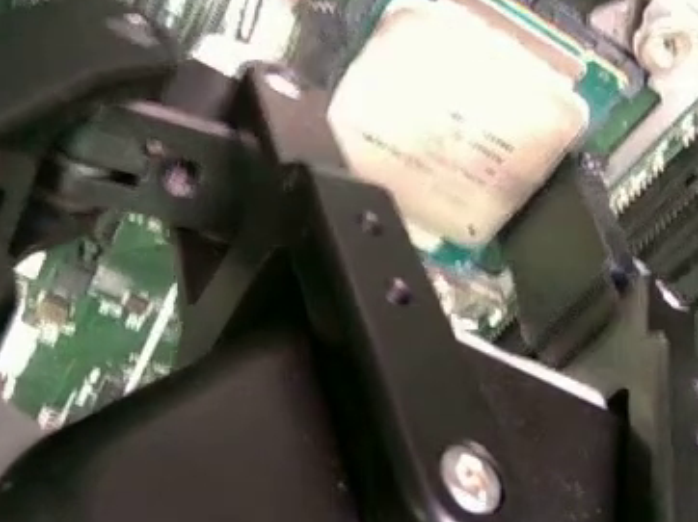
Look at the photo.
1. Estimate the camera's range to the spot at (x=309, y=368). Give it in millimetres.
80 mm from the camera.
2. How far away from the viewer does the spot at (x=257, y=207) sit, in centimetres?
Somewhere near 10.4 cm.
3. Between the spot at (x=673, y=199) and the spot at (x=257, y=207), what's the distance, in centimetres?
My estimate is 9.3 cm.
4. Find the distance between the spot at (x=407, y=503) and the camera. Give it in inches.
Roughly 2.5 in.
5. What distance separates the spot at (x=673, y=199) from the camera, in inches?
The camera is 6.0 in from the spot at (x=673, y=199).
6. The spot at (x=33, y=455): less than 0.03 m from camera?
No.
